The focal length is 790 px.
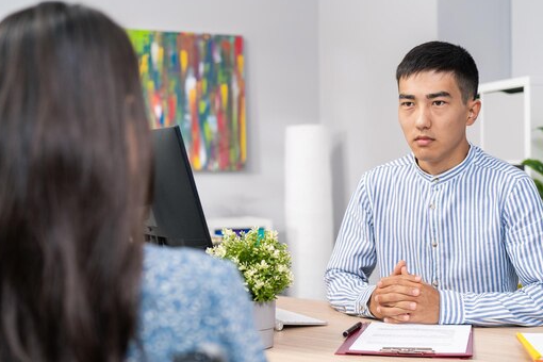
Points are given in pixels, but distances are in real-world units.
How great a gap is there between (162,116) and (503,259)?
9.61ft

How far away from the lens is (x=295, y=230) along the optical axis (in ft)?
15.6

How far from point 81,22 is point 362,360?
1.02 meters

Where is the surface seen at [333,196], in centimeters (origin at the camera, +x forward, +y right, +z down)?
(524, 41, 10)

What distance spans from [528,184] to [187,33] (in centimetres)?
307

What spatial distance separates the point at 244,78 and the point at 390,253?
112 inches

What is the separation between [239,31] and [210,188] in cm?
102

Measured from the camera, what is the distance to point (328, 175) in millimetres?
4806

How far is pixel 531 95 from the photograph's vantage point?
3557 millimetres

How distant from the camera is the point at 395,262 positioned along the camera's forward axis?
2.38m

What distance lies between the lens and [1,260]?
30.0 inches

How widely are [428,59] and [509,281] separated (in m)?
0.68

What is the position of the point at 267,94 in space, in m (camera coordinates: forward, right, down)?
(5.14, -0.02, -0.56)

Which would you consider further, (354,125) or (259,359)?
(354,125)

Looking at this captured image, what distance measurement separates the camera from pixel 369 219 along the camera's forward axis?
2.41 metres

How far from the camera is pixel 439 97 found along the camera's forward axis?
2.31 meters

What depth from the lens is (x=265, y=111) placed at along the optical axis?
5.13m

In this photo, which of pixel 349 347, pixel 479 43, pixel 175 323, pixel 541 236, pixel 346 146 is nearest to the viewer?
pixel 175 323

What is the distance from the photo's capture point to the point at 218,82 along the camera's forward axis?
194 inches

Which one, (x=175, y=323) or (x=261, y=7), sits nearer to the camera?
(x=175, y=323)

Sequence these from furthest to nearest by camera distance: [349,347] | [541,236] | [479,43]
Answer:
[479,43] → [541,236] → [349,347]

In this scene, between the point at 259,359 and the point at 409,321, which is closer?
the point at 259,359

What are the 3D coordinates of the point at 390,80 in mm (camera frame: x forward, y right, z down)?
(4649, 695, -589)
